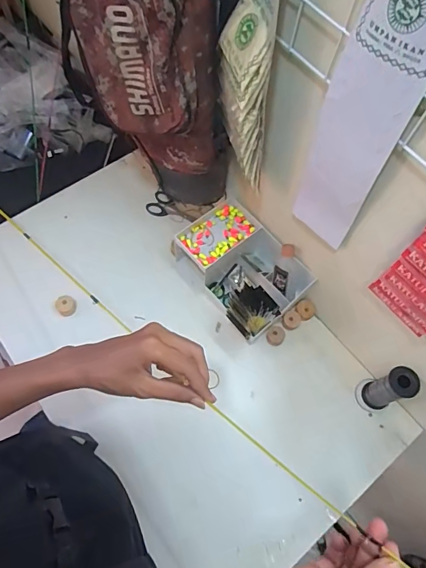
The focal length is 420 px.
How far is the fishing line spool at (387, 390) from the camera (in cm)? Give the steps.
Edges: (361, 398), (419, 377)
True span: about 10.3 cm
Span in pixels = sqrt((419 - 361)^2 + (398 - 377)^2) = 62 px
Depth = focal length * true span / span in pixels = 420 * 10.3 / 62 = 69.8 cm
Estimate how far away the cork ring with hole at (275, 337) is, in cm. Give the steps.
Edges: (275, 325), (275, 346)
True span: about 3.9 cm
Span in pixels = 346 - 325 = 21 px
Depth = focal length * true span / span in pixels = 420 * 3.9 / 21 = 78.0 cm
